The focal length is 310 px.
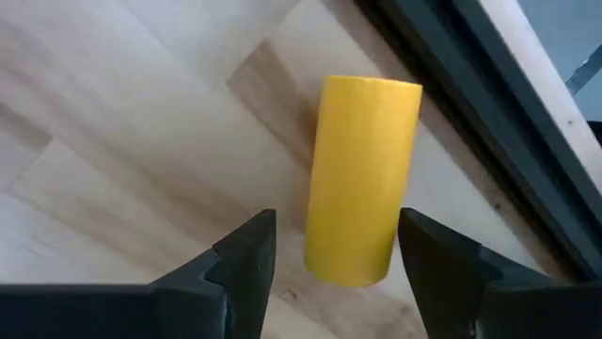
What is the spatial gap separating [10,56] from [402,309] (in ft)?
0.547

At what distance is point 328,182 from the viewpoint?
0.298 feet

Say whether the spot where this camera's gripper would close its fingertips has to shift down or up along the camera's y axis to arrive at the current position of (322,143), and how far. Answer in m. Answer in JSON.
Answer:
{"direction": "up", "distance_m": 0.027}

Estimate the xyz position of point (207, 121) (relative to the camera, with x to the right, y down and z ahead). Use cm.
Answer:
(-3.3, -1.7, 10.1)

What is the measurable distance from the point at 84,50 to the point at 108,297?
0.278ft

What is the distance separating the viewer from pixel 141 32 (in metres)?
0.091

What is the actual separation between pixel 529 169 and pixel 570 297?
9.1 cm

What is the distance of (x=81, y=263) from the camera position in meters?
0.104

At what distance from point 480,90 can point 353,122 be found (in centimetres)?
5.1

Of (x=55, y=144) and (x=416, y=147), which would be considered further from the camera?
(x=416, y=147)

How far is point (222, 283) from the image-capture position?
6.1 centimetres

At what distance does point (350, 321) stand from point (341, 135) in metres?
0.090

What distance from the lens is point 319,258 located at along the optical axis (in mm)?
95

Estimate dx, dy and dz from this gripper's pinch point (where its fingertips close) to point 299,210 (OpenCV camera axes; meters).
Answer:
(-0.013, -0.004, 0.006)

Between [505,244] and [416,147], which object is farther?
[505,244]

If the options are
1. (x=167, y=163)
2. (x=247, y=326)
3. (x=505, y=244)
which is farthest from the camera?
(x=505, y=244)

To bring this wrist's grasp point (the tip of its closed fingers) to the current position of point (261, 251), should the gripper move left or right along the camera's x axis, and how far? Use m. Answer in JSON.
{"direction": "left", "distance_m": 0.023}

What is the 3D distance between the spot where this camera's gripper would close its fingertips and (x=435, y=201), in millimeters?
46

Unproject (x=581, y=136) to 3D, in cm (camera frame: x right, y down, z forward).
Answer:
(10.7, -1.4, 11.7)

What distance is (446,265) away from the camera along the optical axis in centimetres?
7.1

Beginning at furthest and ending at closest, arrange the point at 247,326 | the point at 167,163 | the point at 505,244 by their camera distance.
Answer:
1. the point at 505,244
2. the point at 167,163
3. the point at 247,326

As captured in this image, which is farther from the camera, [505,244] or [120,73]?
[505,244]

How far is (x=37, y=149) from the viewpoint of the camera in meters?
0.093

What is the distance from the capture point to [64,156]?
9.5 centimetres

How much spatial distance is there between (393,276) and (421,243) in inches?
2.15

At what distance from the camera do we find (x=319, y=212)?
94 mm

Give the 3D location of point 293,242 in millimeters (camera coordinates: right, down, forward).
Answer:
(-5, 28, 118)
